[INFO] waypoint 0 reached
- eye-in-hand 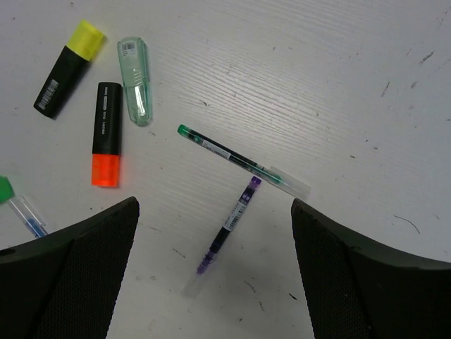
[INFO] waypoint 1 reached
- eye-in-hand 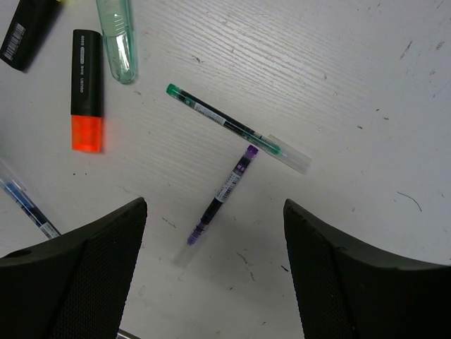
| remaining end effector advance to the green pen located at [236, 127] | 10 centimetres |
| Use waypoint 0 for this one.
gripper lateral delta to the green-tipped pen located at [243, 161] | 2 centimetres to the right |
